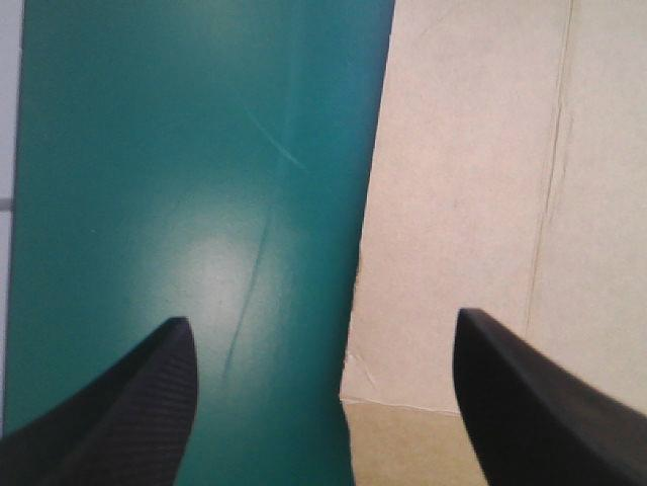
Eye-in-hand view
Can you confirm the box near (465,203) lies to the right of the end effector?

yes

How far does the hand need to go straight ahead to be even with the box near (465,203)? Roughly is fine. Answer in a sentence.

Along the gripper's pointing direction, the box near (465,203) lies ahead of the fingertips by 17cm.

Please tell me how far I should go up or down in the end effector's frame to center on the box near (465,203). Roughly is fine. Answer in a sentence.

The gripper's vertical error to the box near (465,203), expressed in its own frame, is 2cm down.

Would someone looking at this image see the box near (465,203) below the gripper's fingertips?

No.

